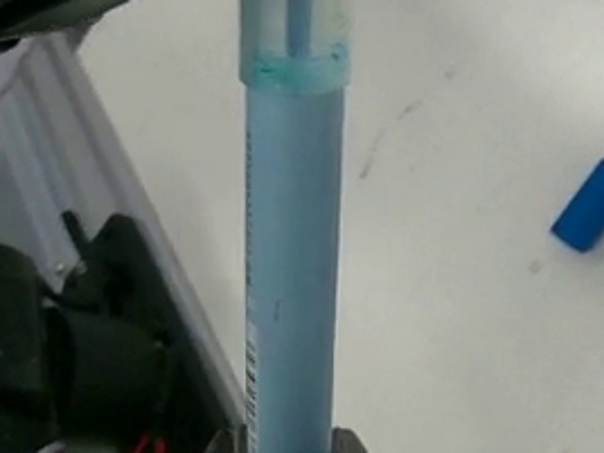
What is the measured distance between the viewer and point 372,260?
1.231 ft

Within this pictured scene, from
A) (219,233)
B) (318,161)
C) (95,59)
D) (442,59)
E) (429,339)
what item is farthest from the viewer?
(95,59)

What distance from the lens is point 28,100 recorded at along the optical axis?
0.628m

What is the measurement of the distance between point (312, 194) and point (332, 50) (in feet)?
0.052

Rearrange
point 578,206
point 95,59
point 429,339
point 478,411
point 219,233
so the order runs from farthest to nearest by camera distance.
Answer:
1. point 95,59
2. point 219,233
3. point 429,339
4. point 478,411
5. point 578,206

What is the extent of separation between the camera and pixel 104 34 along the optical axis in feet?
1.892

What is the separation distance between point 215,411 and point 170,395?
27mm

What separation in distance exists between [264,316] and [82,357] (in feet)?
1.013

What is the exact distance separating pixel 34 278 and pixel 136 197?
13.5 cm

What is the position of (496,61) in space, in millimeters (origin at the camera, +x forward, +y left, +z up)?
(352, -76, 64)

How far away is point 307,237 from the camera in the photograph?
0.326ft

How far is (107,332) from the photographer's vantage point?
1.350ft

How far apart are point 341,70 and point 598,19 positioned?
0.258 m

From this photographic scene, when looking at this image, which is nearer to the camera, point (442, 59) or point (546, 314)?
point (546, 314)

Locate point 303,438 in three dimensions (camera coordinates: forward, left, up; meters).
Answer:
(0.110, 0.000, -0.027)

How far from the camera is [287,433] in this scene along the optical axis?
0.358 feet

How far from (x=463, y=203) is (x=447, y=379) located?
0.069 metres

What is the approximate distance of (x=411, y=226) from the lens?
36.5cm

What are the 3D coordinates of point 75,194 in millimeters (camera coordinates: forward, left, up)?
(556, 142, 19)

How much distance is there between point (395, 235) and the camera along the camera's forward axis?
37.0 cm

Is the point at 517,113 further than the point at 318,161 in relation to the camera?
Yes

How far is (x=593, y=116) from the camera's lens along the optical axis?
31.6cm

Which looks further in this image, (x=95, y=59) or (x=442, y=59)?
(x=95, y=59)
